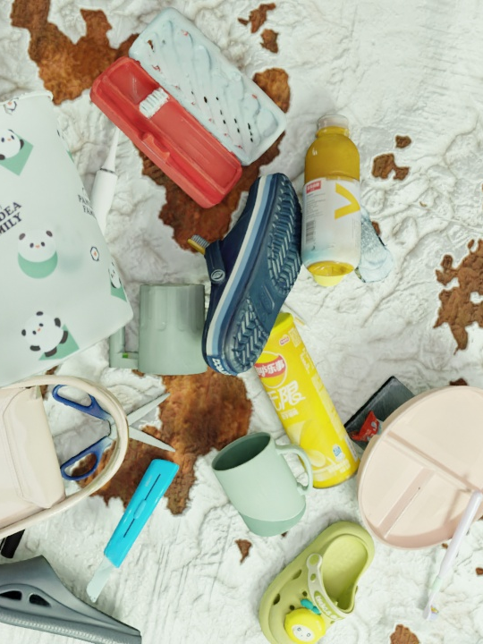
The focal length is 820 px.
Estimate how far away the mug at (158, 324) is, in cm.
98.0
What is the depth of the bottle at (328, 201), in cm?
96.6
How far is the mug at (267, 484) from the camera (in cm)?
99.9
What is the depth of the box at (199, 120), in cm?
96.4
